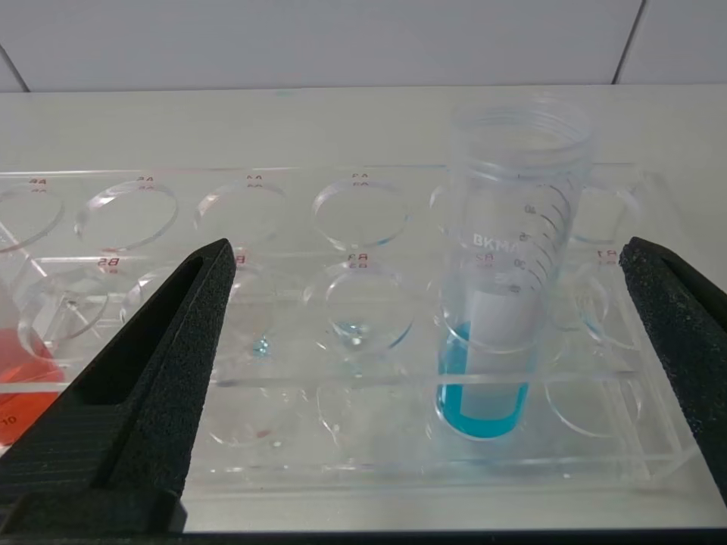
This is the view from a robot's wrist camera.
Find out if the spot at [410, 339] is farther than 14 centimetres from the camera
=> Yes
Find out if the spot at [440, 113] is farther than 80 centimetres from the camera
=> No
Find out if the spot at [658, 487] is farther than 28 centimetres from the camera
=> No
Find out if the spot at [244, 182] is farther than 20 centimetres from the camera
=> Yes
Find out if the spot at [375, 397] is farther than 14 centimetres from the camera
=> Yes
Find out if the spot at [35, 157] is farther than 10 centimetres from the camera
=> Yes
